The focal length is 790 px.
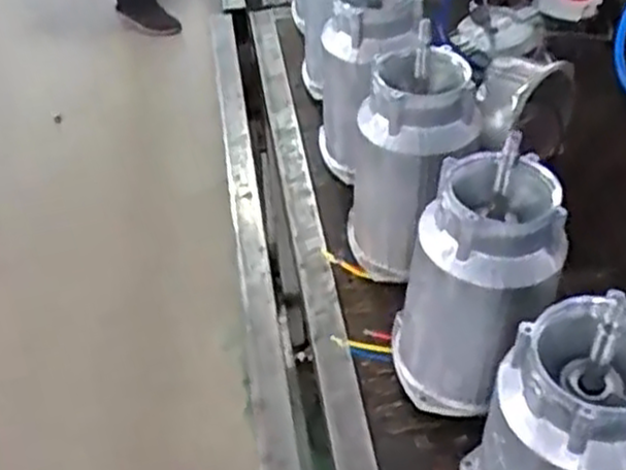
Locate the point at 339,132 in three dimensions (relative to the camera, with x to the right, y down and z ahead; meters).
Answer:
(0.031, -0.120, 0.935)

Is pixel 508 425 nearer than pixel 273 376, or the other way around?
pixel 508 425

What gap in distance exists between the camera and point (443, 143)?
742 millimetres

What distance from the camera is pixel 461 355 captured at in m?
0.67

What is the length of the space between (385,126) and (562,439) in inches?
13.37

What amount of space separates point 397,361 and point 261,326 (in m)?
0.14

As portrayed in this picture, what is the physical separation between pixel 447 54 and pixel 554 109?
0.990ft

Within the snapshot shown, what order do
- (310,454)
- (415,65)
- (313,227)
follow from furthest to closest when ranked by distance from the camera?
(310,454) > (313,227) > (415,65)

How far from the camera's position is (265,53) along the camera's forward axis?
3.933 ft

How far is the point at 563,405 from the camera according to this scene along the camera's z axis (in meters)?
0.50

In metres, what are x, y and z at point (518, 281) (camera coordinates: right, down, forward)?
(0.162, 0.037, 0.628)

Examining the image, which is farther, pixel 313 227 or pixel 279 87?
pixel 279 87

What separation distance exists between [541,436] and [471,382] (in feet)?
0.55

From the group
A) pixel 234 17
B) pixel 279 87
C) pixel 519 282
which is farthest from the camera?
pixel 234 17

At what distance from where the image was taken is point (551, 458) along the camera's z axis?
511 millimetres

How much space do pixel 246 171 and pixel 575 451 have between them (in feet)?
2.01

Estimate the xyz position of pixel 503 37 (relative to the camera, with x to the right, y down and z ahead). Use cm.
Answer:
(25.3, -26.2, 106.1)

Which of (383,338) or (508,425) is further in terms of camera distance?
(383,338)

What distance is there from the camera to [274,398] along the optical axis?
0.76 m

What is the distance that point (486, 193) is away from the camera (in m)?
0.65

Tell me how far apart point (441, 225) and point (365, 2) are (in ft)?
1.19

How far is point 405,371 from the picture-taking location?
739 mm

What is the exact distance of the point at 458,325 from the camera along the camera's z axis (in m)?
0.65
